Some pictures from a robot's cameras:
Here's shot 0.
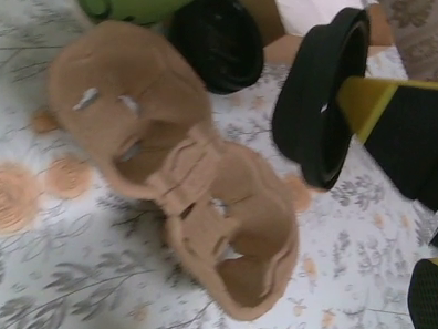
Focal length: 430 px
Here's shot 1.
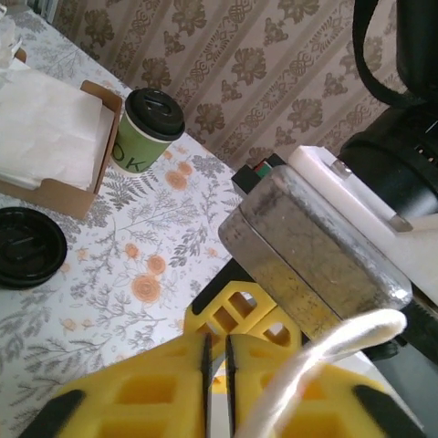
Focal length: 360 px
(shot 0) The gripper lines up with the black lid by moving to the right.
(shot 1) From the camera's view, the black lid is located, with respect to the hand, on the left.
